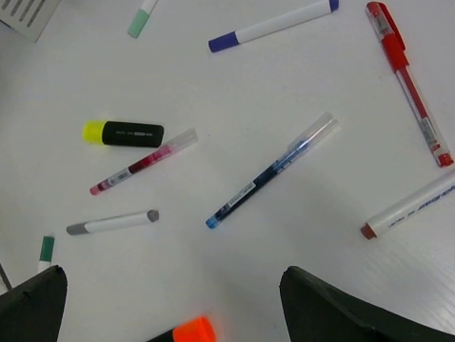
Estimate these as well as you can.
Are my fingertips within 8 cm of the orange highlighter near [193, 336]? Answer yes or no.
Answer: no
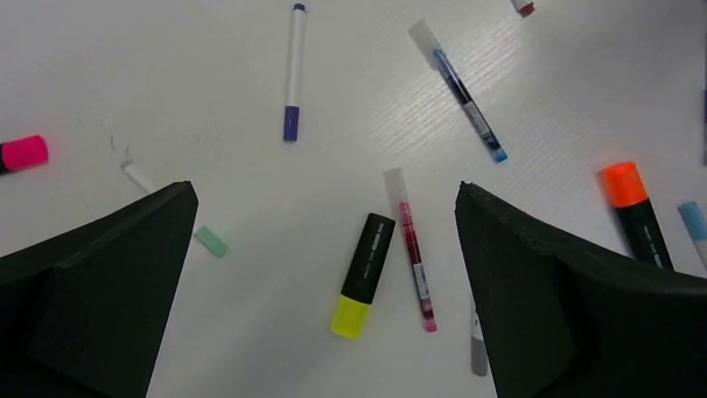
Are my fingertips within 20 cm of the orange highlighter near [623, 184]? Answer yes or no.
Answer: no
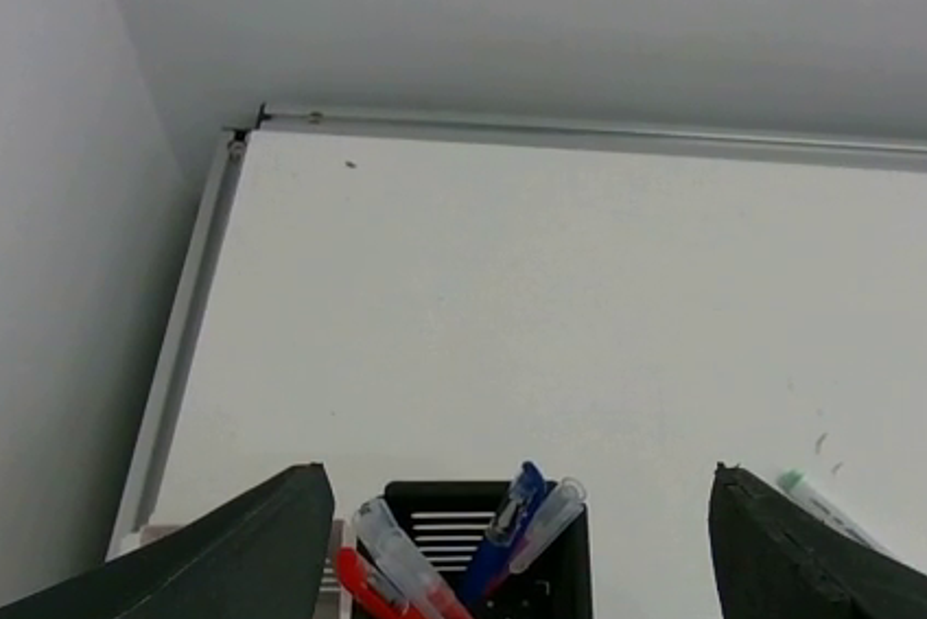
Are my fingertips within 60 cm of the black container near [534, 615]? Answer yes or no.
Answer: yes
